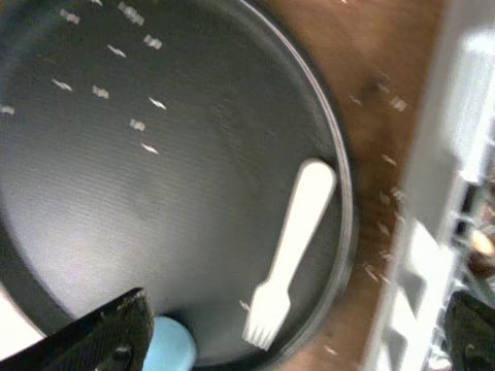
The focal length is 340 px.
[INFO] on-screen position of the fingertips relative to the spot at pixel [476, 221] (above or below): below
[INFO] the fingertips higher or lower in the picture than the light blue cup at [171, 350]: higher
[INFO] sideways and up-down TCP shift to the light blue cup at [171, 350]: left by 108 millimeters, down by 182 millimeters
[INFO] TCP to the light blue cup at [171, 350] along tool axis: 132 millimeters
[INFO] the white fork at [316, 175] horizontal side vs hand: right
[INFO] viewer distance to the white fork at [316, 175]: 244 millimeters
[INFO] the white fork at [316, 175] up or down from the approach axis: down
